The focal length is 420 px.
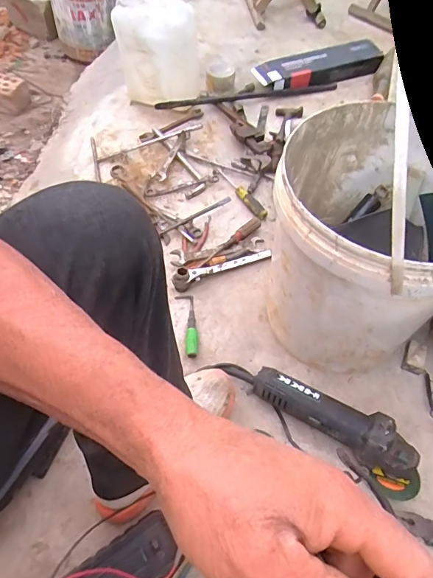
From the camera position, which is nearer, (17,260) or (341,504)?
(341,504)

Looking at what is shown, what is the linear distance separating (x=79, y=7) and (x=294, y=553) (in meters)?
1.627

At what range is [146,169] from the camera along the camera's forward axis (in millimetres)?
1015

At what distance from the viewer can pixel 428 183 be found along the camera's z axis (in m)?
0.667

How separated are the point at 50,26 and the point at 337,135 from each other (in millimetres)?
1373

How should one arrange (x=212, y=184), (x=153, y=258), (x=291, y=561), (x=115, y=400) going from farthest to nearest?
(x=212, y=184)
(x=153, y=258)
(x=115, y=400)
(x=291, y=561)

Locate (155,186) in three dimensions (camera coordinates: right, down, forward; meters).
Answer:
(-0.144, -0.241, 0.986)

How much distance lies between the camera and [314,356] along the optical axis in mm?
725

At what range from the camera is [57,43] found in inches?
60.77

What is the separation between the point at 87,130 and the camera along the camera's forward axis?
1.108 metres

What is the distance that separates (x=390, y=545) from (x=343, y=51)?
50.09 inches

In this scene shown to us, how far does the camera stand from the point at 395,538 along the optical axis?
176 mm

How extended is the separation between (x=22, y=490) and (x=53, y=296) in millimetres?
559

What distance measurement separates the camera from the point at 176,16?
2.989ft

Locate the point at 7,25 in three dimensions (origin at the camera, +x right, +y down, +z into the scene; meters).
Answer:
(-0.767, -0.967, 1.545)

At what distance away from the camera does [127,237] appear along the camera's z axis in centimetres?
32.5

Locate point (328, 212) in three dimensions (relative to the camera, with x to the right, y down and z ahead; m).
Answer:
(0.209, -0.143, 0.787)

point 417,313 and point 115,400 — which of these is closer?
point 115,400

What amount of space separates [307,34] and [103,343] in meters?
1.392

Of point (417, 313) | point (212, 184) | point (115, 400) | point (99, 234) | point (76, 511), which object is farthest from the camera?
point (212, 184)

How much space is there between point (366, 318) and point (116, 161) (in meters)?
0.734

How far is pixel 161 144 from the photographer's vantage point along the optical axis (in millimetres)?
1050

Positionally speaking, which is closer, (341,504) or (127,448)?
(341,504)
